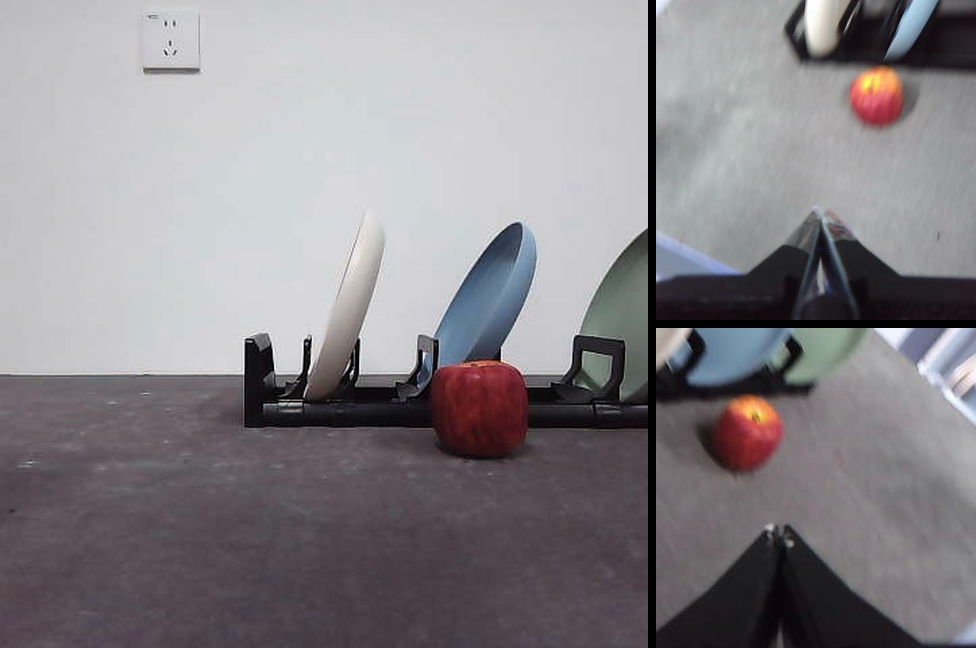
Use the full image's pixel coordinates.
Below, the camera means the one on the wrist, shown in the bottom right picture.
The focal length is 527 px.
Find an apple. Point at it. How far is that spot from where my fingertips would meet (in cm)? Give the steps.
Where the fingertips would meet: pixel (778, 543), depth ≈ 13.3 cm
Apple: pixel (747, 431), depth ≈ 51.0 cm
Ahead = object depth − fingertip depth = 51.0 − 13.3 = 37.7 cm
Right of the fingertips ≈ -3.0 cm
Down from the fingertips ≈ -3.3 cm
Total distance = √(ahead² + right² + down²) = √(37.7² + (-3.0)² + (-3.3)²) = 38.0 cm
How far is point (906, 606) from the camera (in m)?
0.526
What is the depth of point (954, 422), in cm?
94.9
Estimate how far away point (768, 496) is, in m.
0.545
